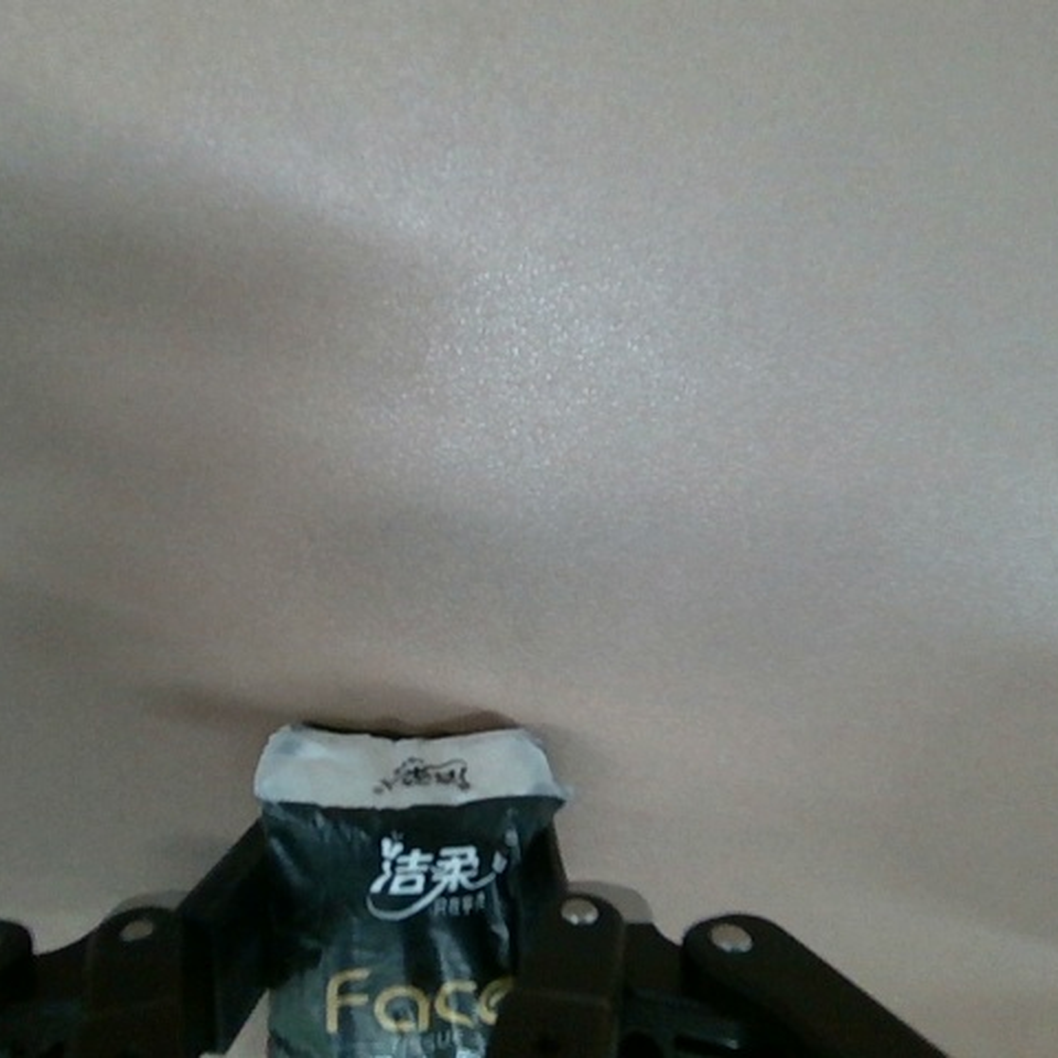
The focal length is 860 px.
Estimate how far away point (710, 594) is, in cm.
15.3
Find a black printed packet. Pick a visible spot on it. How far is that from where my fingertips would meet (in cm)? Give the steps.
Where the fingertips would meet: at (401, 843), depth ≈ 16.4 cm
Black printed packet: at (411, 893), depth ≈ 12.7 cm
Forward = object depth − fingertip depth = 12.7 − 16.4 = -3.7 cm
Right of the fingertips ≈ 0.4 cm
Down from the fingertips ≈ -0.6 cm
Distance = √(forward² + right² + down²) = √((-3.7)² + 0.4² + (-0.6)²) = 3.8 cm
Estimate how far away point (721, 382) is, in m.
0.143
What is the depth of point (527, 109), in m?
0.126
